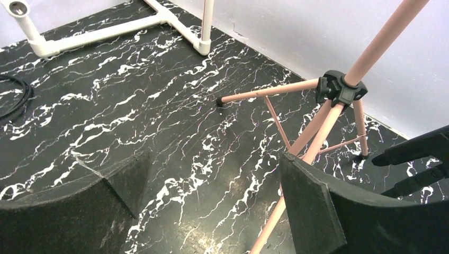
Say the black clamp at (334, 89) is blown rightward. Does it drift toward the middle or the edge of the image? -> the edge
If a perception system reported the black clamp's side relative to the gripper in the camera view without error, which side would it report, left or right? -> right
